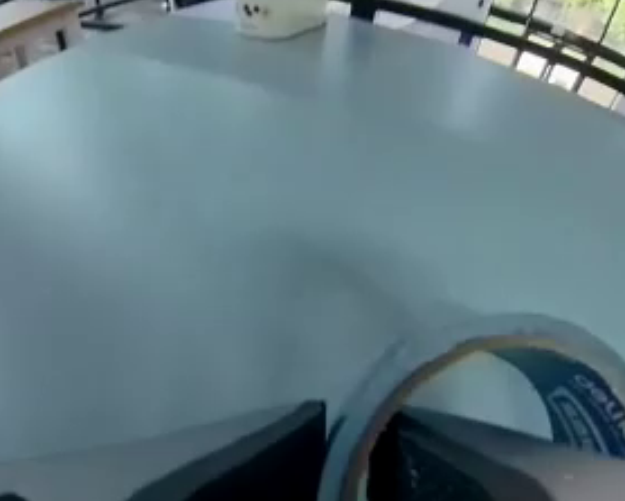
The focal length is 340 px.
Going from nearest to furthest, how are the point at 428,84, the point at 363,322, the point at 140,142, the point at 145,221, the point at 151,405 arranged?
the point at 151,405 < the point at 363,322 < the point at 145,221 < the point at 140,142 < the point at 428,84

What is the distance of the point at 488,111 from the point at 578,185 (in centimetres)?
14.7

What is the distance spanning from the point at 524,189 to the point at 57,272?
38.1cm

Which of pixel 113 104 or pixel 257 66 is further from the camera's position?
pixel 257 66

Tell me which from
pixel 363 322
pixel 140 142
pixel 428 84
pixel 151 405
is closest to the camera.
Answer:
pixel 151 405

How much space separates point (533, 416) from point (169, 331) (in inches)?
8.11

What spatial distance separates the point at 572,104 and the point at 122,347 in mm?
643

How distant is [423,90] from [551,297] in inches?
11.89

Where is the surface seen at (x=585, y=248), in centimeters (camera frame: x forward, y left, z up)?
(23.4, -22.8, -0.1)

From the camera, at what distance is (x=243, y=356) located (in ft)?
0.58

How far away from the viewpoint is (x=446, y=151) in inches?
11.96

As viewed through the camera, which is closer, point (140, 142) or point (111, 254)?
point (111, 254)

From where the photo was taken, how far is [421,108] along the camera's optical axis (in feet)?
1.17

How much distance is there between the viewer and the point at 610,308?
197 mm

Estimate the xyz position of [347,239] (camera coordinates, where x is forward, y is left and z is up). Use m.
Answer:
(0.231, -0.024, 0.008)

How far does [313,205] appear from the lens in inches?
9.82

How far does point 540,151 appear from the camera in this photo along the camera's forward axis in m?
0.32

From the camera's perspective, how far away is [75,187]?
0.833ft

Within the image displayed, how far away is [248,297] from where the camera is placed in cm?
20.0

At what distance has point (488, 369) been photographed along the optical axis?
0.564 feet

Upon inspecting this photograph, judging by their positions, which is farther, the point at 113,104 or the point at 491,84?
the point at 491,84

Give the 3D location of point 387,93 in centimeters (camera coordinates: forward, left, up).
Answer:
(37.5, -8.8, 18.9)

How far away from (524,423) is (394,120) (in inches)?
11.73
